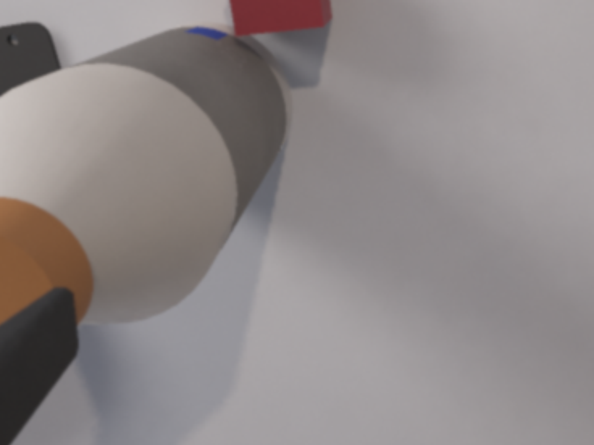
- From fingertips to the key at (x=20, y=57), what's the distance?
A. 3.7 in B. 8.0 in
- B. 8.0 in
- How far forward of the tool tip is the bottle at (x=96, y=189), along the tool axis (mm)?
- 26 mm
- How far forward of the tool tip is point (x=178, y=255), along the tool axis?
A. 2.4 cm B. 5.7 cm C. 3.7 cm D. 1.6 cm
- C. 3.7 cm
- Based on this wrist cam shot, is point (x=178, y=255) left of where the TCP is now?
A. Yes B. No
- A. Yes
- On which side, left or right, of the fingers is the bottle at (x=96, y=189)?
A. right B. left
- B. left
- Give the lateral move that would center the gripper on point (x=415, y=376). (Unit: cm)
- 1.6 cm right
